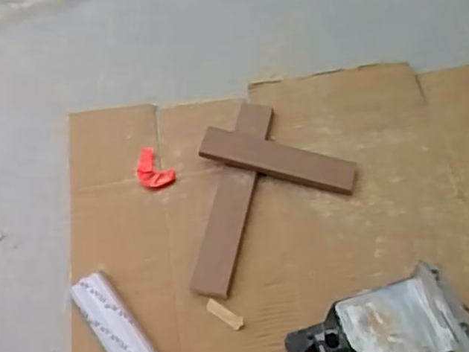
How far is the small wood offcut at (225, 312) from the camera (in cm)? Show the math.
Opposite edges: (206, 303), (243, 326)
Physical size ~ 5.3 cm
Size in pixels = sqrt((243 - 206)**2 + (326 - 303)**2) = 44 px
Focal length ~ 580 px
Depth = focal length * physical size / size in pixels = 580 * 5.3 / 44 = 69.9 cm
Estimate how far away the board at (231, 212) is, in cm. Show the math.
Opposite edges: (254, 104), (207, 295)
Physical size ~ 27.0 cm
Size in pixels = sqrt((254 - 207)**2 + (295 - 104)**2) = 197 px
Depth = focal length * physical size / size in pixels = 580 * 27.0 / 197 = 79.5 cm
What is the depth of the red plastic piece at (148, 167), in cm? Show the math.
Opposite edges: (140, 150), (173, 182)
Physical size ~ 6.4 cm
Size in pixels = sqrt((173 - 140)**2 + (182 - 150)**2) = 46 px
Depth = focal length * physical size / size in pixels = 580 * 6.4 / 46 = 80.7 cm
